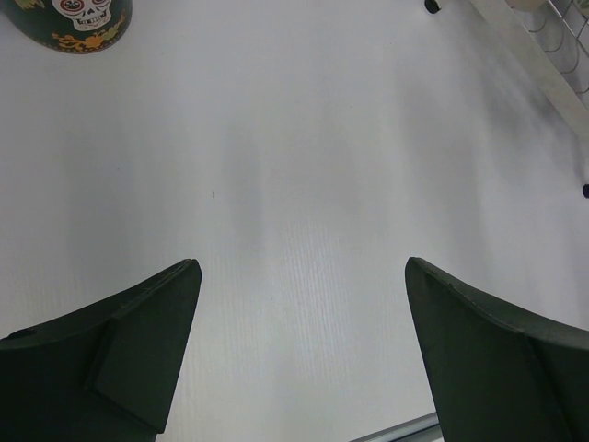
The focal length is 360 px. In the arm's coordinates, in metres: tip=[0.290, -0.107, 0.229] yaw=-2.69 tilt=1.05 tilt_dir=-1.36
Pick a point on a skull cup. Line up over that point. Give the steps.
Skull cup: pixel (78, 18)
Going straight down, the gripper lands at: (221, 267)
Error right in the image ≈ -0.121 m
Error up in the image ≈ 0.185 m
Image right, in the arm's axes = (cos(yaw), sin(yaw)) = (cos(-2.69), sin(-2.69)) = (-0.900, -0.436)
Image up, in the arm's axes = (-sin(yaw), cos(yaw)) = (0.436, -0.900)
Move = error right * image right + error up * image up = -0.121 * (-0.900, -0.436) + 0.185 * (0.436, -0.900) = (0.190, -0.114) m
Goal = tip + move = (0.290, -0.107) + (0.190, -0.114) = (0.480, -0.221) m
Distance to move = sqrt(0.190^2 + (-0.114)^2) = 0.222 m
Lined up already (within 0.02 m)? 0.222 >= 0.02, so no
